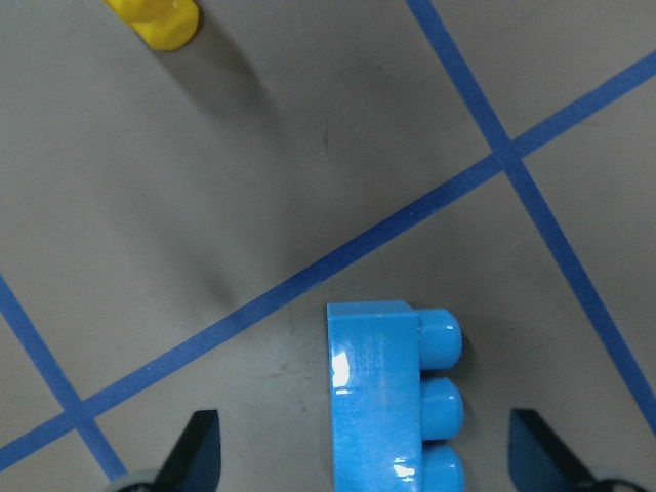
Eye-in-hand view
> What's the z-distance of the block seen at column 374, row 400 from the camera (inches)? Format: JSON
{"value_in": 7.8}
> What's the camera depth reading for the spot at pixel column 469, row 19 (inches)? Format: JSON
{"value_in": 8.7}
> Depth estimate for the spot at pixel column 450, row 345, please. (in inches) Format: JSON
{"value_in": 8.0}
> How much distance separates the camera from the spot at pixel column 120, row 301 (inches)? Format: JSON
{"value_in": 8.9}
> Camera distance of the spot at pixel column 137, row 233 (inches)? Format: JSON
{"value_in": 8.8}
> Find the real distance, not the image one, between the block seen at column 374, row 400 and the spot at pixel column 545, row 411. (in inches) Format: JSON
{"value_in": 3.7}
> Looking at this photo, what's the depth of the spot at pixel column 173, row 138 (inches)? Format: JSON
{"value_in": 8.7}
